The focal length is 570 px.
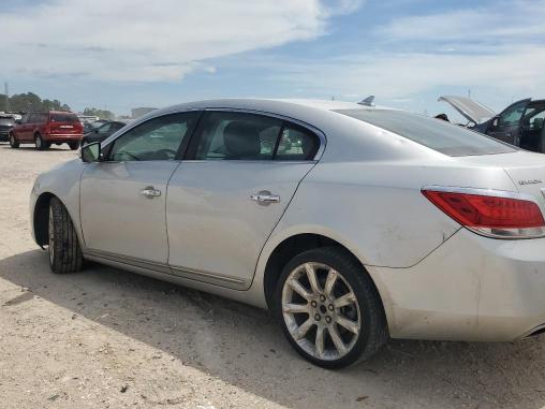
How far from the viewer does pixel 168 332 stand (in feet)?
12.5

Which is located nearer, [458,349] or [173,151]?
[458,349]

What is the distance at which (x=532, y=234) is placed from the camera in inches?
106

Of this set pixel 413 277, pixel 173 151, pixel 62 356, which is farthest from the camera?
pixel 173 151

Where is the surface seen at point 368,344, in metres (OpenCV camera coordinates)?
(0.51, 0.74, 3.01)

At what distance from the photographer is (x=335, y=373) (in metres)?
3.19

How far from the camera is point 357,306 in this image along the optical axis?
3.02m

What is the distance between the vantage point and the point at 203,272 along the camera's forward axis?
12.5 feet

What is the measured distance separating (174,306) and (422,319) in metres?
2.08

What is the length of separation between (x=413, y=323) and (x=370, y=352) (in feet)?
1.03

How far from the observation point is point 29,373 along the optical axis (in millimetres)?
3171

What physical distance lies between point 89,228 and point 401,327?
2.87 m

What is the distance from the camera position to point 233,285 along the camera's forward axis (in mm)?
3679

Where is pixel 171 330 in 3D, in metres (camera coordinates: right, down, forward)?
(-0.68, 0.84, 3.83)

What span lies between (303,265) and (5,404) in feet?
5.50

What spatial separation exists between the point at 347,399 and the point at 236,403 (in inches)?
22.4

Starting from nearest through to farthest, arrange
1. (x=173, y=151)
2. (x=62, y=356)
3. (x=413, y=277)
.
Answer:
(x=413, y=277), (x=62, y=356), (x=173, y=151)

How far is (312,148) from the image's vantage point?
3.37 m

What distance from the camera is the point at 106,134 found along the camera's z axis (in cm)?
2371

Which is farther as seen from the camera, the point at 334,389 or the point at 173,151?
the point at 173,151

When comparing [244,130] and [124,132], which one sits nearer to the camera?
[244,130]

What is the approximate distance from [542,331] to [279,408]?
141cm

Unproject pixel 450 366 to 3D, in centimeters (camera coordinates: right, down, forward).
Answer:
(105, 96, 331)
